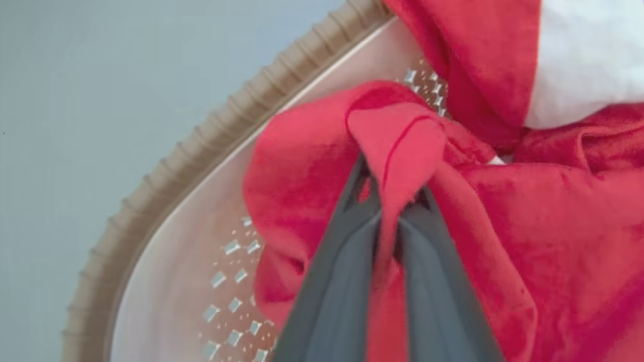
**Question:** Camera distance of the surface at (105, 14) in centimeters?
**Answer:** 33.2 centimetres

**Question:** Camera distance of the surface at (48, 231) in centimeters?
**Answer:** 31.5 centimetres

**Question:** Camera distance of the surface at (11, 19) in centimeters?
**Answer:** 35.7 centimetres

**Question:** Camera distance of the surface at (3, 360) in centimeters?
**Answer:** 30.9 centimetres

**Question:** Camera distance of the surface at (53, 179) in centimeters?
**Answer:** 32.1 centimetres

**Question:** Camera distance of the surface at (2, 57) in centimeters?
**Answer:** 35.2 centimetres

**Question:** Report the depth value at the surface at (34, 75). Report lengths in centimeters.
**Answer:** 34.0 centimetres

